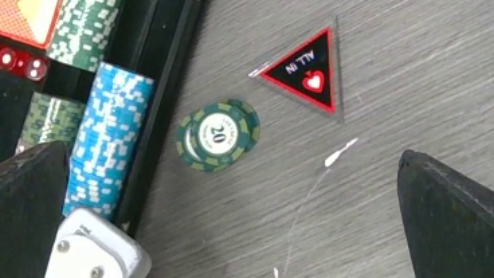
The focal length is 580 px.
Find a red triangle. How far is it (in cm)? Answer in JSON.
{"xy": [301, 69], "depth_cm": 38.0}
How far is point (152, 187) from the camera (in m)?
0.412
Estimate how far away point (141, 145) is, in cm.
37.8
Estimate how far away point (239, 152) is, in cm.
37.1
